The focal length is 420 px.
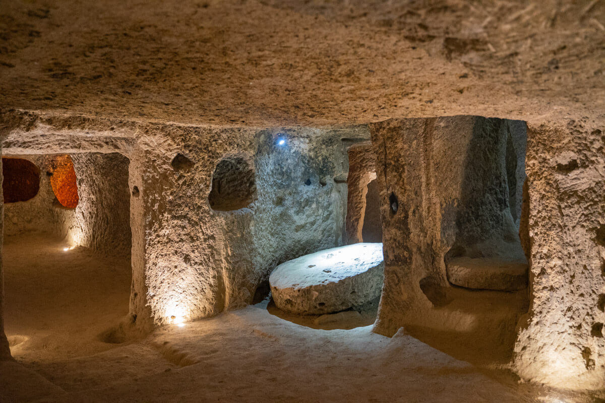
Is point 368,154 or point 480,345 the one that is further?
point 368,154

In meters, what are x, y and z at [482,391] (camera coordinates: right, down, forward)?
(1.05, 1.11, 2.47)

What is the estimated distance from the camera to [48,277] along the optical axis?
644cm

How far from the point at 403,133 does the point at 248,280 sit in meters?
2.57

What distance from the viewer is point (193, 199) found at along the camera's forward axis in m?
4.38

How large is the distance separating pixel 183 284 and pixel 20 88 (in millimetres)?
2665

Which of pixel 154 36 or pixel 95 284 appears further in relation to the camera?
pixel 95 284

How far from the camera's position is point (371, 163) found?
285 inches

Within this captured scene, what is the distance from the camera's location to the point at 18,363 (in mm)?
2752

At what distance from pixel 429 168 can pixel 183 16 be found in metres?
2.63

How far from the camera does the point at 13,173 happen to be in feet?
28.1

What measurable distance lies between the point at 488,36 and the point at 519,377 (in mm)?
2183

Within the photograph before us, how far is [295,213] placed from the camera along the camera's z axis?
18.3 feet

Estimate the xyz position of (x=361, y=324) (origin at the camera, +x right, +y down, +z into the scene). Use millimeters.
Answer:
(635, 1328, 4586)

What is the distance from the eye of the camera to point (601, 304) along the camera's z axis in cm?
232

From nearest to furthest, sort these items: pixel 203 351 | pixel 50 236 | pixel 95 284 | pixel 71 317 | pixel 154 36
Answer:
pixel 154 36
pixel 203 351
pixel 71 317
pixel 95 284
pixel 50 236

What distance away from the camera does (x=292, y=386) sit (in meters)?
2.68

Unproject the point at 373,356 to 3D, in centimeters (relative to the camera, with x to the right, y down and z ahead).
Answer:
(53, 115, 314)

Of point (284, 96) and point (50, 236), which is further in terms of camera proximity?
point (50, 236)

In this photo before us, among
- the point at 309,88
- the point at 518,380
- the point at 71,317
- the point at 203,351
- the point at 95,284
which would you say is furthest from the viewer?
the point at 95,284

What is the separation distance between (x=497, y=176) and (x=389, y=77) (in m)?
2.35

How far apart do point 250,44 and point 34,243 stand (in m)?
7.97

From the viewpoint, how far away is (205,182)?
448 cm
